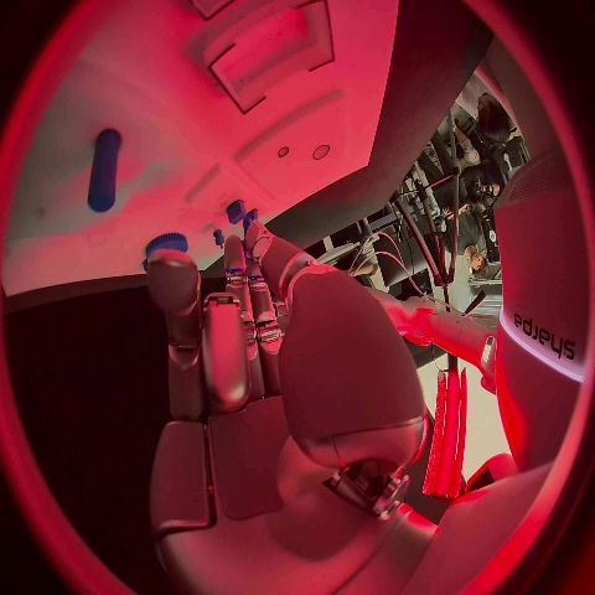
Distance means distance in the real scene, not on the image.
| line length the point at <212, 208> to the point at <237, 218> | 33 mm |
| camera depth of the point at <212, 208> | 179 mm |
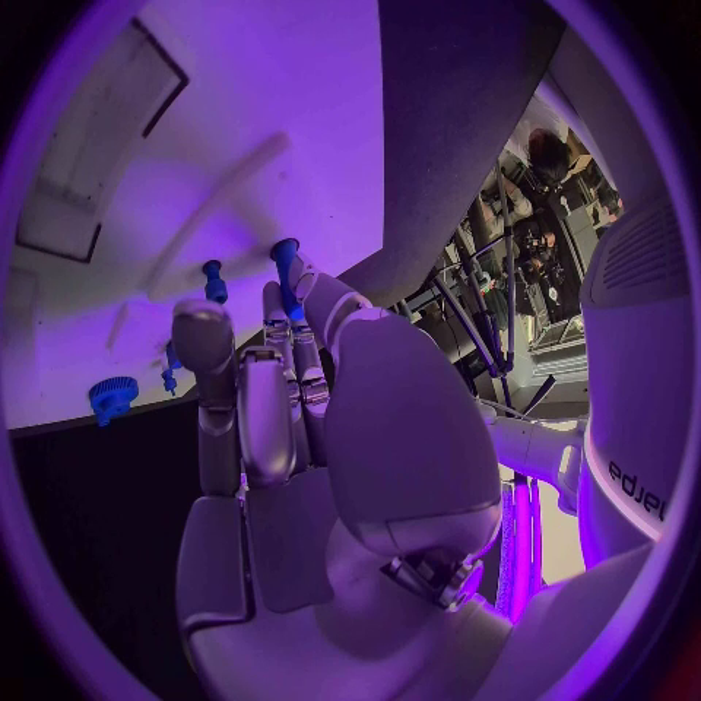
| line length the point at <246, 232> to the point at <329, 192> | 55 mm |
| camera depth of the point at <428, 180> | 145 mm |
